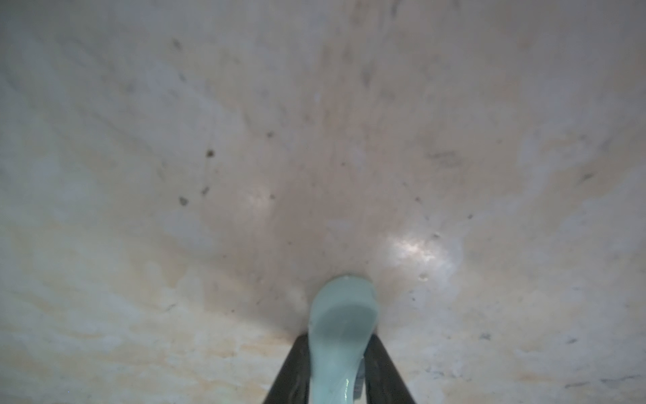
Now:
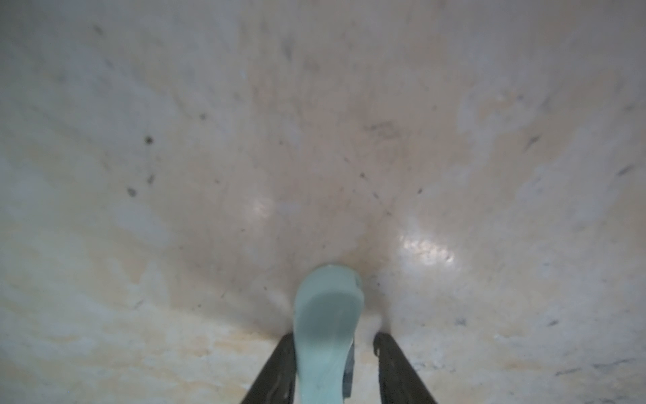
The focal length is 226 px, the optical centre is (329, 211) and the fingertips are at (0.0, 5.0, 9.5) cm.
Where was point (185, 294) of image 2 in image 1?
[220, 299]
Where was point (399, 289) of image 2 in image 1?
[433, 304]
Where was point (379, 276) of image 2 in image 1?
[415, 292]
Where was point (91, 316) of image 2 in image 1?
[121, 316]
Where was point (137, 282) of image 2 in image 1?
[173, 287]
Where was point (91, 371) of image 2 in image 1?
[110, 367]
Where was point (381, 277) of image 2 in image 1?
[417, 293]
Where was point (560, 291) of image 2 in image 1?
[584, 313]
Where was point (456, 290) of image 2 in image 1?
[487, 308]
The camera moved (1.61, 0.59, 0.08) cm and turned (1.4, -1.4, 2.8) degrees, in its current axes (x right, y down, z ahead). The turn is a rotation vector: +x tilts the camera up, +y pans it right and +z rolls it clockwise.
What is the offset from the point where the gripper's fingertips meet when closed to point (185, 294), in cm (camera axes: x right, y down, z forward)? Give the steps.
Same point in image 1: (220, 299)
Lens distortion: small
Without the rotation = (220, 299) rotated by (-1.4, 1.4, -2.8) degrees = (230, 309)
Parallax in x = 230 - 185 = 45 px
Pixels from centre = 230 - 329 = -99 px
Depth = (focal length * move right - pixels from centre * move ahead) / parallax = (226 * 1.61 - (-99) * 0.08) / 45 = (363.86 - (-7.92)) / 45 = 371.78 / 45 = 8.3 cm
Right of the camera: about -5.3 cm
Down from the camera: about 2.8 cm
Offset = (right, down, depth) - fingertips = (-5.3, 2.8, 8.3) - (0.0, 5.0, 9.5) = (-5.3, -2.2, -1.2) cm
Would the fingertips close on that exact spot? no
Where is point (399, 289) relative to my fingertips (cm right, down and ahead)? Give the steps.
Same point in image 1: (433, 304)
Lens distortion: small
Without the rotation = (433, 304) rotated by (-1.4, 1.4, -2.8) degrees = (446, 306)
Parallax in x = 446 - 399 = 47 px
Pixels from centre = 446 - 329 = 117 px
Depth = (focal length * move right - pixels from centre * move ahead) / parallax = (226 * 1.61 - 117 * 0.08) / 47 = (363.86 - 9.36) / 47 = 354.5 / 47 = 7.5 cm
Right of the camera: about 2.3 cm
Down from the camera: about 2.4 cm
Offset = (right, down, depth) - fingertips = (2.3, 2.4, 7.5) - (0.0, 5.0, 9.5) = (2.3, -2.6, -2.0) cm
Would the fingertips close on that exact spot? no
